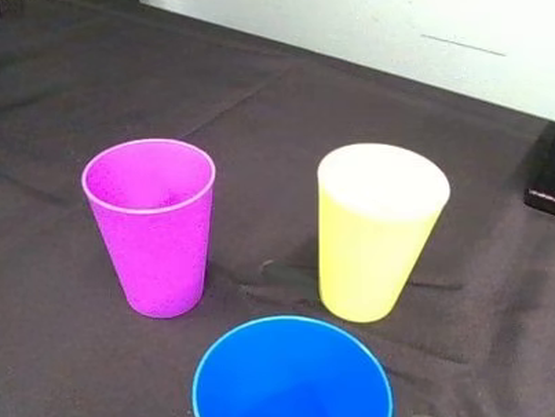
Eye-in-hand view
distance between the purple cup @ (150,245) and the spot at (17,293)	110 mm.
the spot at (124,308) vs the spot at (324,94) nearer camera	The spot at (124,308).
3D distance between the spot at (324,94) and the spot at (441,58)	349 mm.
camera-to-purple cup @ (150,245) distance	252 mm.
the lime cup @ (379,231) depth from viewpoint	248 mm.
the spot at (441,58) depth estimate	803 mm.
